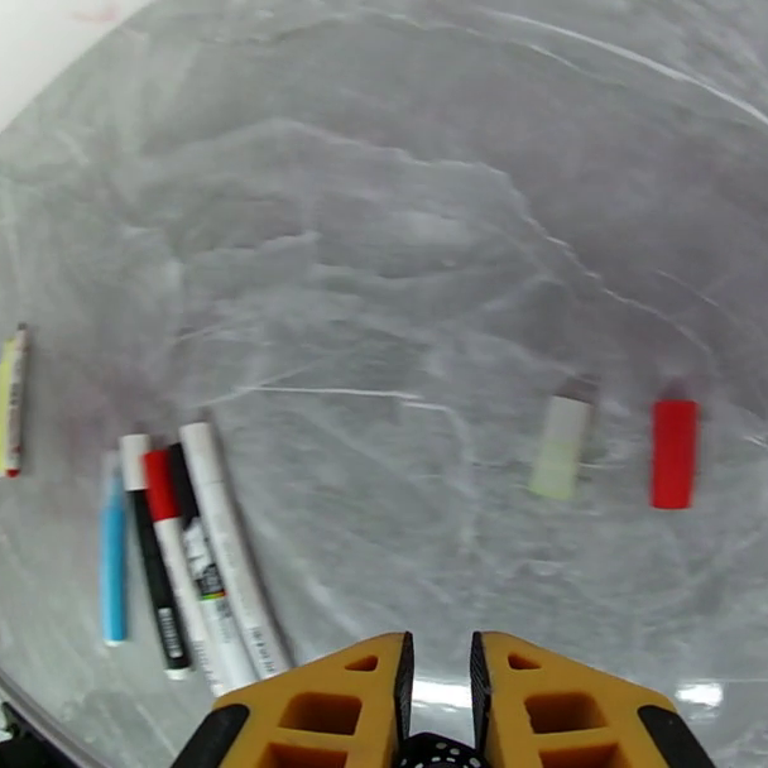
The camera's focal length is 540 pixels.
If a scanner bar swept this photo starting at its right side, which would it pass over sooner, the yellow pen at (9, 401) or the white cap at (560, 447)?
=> The white cap.
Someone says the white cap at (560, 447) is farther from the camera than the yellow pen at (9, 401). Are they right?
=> No.
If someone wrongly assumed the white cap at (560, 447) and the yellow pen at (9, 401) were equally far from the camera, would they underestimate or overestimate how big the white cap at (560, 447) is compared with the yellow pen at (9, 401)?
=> Overestimate.
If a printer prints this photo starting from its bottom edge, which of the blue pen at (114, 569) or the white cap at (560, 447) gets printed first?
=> The blue pen.
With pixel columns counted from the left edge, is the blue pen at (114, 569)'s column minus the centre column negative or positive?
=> Negative.
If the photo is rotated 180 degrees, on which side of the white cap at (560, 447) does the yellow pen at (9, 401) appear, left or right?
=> Right.
